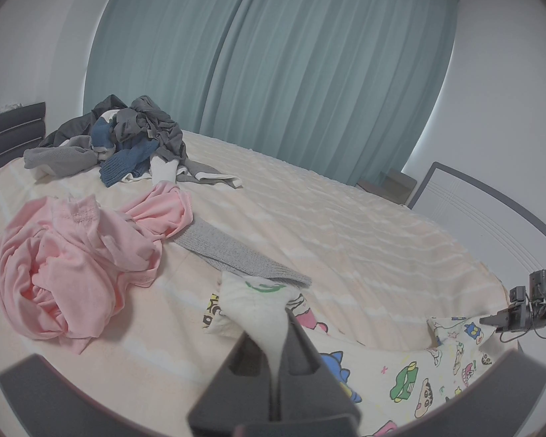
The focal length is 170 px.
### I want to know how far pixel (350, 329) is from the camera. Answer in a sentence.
It's about 201 millimetres away.

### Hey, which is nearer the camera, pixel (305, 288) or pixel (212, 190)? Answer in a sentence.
It's pixel (305, 288).

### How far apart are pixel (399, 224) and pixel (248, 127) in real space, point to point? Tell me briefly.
Straight line: 1156 millimetres.

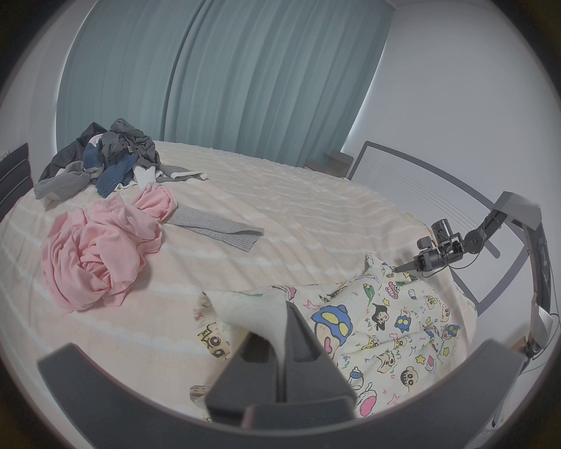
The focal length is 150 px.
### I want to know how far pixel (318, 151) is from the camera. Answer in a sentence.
It's about 1571 millimetres away.

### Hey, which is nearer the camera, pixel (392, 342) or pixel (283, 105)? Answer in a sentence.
It's pixel (392, 342).

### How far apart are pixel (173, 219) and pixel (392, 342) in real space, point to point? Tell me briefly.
Straight line: 460 millimetres.

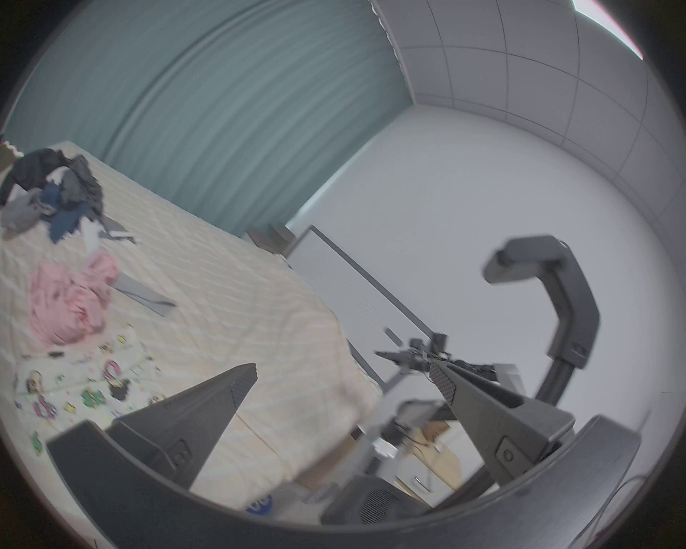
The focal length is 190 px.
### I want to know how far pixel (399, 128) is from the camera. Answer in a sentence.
It's about 1715 millimetres away.

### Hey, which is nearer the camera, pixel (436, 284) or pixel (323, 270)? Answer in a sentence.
It's pixel (436, 284).

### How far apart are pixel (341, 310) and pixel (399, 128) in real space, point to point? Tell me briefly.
Straight line: 2067 millimetres.

